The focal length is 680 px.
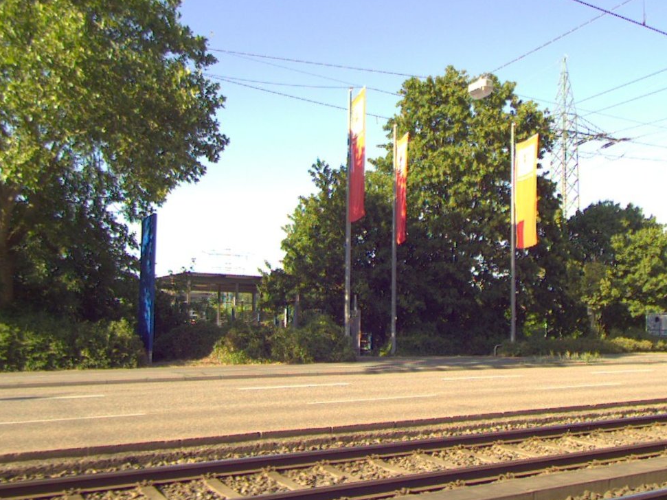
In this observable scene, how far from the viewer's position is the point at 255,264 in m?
34.9

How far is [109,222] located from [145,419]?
16.2m

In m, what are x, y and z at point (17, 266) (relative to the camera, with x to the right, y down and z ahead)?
(-10.14, 0.52, 21.70)

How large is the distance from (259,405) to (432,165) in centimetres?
2388

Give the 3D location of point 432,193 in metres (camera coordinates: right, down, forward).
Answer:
(5.02, -2.73, 34.57)

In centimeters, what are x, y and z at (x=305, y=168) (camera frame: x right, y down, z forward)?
(-138, -377, 3333)

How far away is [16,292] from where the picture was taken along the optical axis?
70.2ft

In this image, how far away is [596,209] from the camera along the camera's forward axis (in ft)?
135

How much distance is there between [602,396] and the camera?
12969mm

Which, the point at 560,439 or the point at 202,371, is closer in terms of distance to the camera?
the point at 560,439

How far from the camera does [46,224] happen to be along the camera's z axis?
68.5 feet

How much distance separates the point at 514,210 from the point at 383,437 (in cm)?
2255

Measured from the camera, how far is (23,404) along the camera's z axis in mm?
12340

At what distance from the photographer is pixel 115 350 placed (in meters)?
20.5

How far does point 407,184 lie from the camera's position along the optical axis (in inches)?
1380

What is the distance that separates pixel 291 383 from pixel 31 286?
35.0 ft

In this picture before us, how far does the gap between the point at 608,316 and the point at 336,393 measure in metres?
31.3

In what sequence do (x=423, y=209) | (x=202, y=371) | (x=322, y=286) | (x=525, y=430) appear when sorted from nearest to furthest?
1. (x=525, y=430)
2. (x=202, y=371)
3. (x=322, y=286)
4. (x=423, y=209)

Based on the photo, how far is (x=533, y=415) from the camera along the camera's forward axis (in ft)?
33.7

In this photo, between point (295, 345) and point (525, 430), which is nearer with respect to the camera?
point (525, 430)

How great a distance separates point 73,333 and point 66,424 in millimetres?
11302

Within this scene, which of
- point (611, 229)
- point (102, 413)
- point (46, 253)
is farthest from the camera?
point (611, 229)

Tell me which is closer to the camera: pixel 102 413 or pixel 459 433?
pixel 459 433
